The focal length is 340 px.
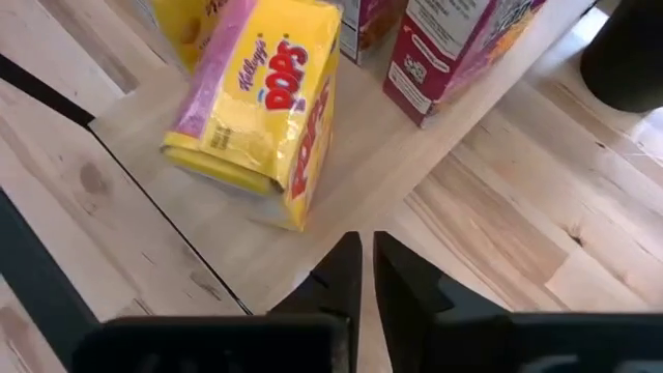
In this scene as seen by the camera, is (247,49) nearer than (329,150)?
Yes

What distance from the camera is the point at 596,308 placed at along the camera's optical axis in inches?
9.89

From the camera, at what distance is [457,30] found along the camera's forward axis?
6.07 inches

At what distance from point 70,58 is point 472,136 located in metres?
0.369

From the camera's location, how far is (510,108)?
0.970 ft

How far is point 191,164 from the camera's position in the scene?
0.359ft

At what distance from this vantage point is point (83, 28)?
31.4 centimetres

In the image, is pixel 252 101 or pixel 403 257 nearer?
pixel 403 257

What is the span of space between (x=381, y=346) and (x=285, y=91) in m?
0.205

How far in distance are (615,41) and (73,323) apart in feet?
1.523

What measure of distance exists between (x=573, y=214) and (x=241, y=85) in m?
0.279

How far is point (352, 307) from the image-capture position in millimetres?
63

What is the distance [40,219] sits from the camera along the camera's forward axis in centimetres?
26.7

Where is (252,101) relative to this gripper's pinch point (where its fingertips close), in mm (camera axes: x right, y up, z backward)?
(-39, 47, -2)

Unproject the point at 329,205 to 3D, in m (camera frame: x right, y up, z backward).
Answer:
(-0.005, -0.012, -0.225)

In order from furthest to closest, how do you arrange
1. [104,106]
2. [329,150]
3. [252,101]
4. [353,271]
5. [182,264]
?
[104,106]
[182,264]
[329,150]
[252,101]
[353,271]

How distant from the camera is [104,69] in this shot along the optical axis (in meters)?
0.302

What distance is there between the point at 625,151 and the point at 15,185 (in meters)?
0.513

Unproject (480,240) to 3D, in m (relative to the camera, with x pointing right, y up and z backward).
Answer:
(0.112, -0.042, -0.264)

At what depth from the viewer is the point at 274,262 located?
21.5 cm

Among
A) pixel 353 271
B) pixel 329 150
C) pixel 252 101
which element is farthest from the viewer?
pixel 329 150

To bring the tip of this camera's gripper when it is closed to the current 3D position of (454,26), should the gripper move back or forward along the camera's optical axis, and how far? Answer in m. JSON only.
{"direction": "forward", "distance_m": 0.045}

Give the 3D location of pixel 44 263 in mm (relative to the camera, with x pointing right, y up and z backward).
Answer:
(-228, -59, -258)

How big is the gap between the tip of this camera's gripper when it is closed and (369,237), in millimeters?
113

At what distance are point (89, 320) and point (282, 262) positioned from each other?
0.161 metres

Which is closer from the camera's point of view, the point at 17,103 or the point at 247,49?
the point at 247,49

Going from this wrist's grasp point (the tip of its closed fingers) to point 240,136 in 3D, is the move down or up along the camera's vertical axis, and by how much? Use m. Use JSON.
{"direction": "up", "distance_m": 0.035}
